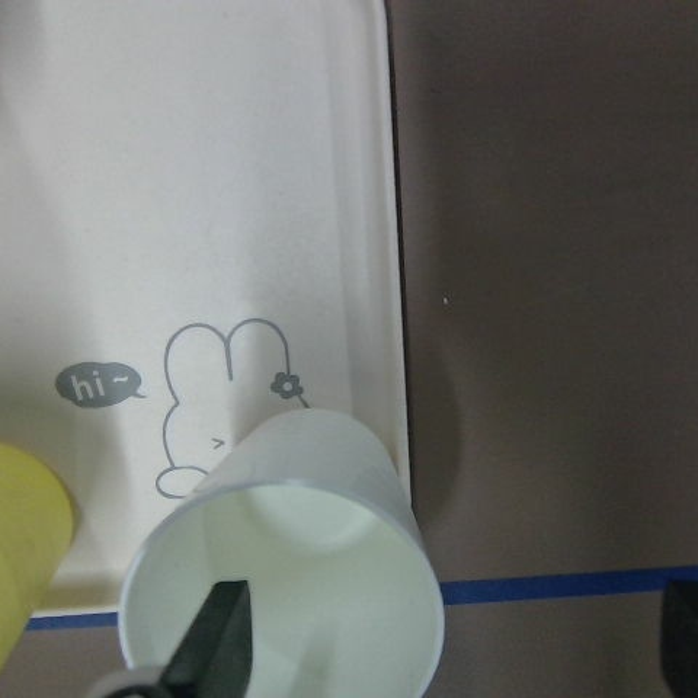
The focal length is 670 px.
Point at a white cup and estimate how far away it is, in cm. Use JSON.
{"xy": [301, 515], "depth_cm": 24.0}
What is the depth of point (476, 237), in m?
0.223
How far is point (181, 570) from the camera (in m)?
0.187
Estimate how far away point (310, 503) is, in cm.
24.0
